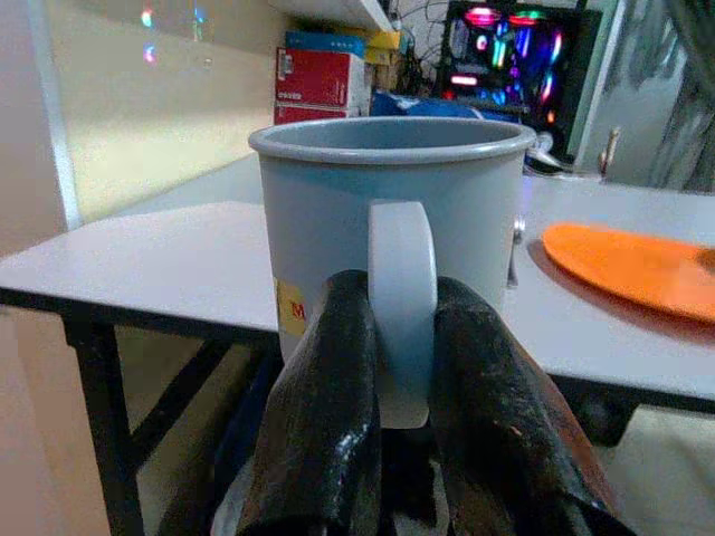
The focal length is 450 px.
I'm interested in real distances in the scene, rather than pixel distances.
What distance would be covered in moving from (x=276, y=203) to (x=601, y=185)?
3.012ft

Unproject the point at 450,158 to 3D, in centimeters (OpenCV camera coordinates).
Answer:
(2.0, -2.4, 9.9)

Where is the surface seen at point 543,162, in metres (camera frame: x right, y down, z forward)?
(0.431, -0.241, 1.047)

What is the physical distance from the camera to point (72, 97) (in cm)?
41.5

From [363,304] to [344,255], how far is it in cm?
3.6

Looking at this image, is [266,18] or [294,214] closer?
[294,214]

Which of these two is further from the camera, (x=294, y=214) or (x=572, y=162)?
(x=572, y=162)

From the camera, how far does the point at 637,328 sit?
0.342 metres

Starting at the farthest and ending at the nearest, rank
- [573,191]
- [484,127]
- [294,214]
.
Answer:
[573,191]
[484,127]
[294,214]

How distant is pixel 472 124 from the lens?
0.156m

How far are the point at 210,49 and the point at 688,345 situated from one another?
692 mm

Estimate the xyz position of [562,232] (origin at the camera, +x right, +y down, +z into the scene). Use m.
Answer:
(0.230, -0.038, 0.506)

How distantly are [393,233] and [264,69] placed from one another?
888 millimetres

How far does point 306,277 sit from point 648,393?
25.1 cm

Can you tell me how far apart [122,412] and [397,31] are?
0.952m

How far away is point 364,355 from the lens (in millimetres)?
66

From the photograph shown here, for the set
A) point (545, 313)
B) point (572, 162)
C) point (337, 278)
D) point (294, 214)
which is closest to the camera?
point (337, 278)

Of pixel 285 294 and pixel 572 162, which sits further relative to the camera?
pixel 572 162

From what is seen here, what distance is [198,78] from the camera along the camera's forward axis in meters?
0.649

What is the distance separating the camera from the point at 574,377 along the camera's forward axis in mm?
281

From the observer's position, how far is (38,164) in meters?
0.410

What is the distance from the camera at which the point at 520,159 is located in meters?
0.121

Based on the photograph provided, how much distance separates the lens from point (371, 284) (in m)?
0.080
